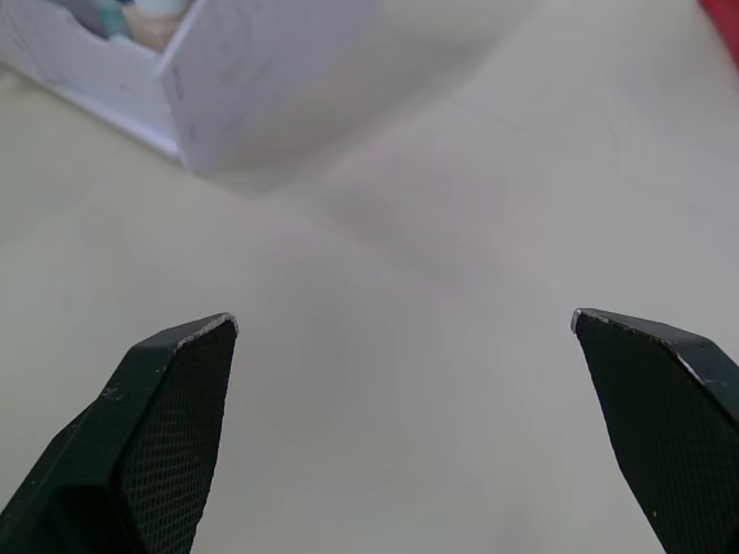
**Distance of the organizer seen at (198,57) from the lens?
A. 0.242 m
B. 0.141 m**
A. 0.242 m

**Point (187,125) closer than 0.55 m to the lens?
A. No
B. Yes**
B. Yes

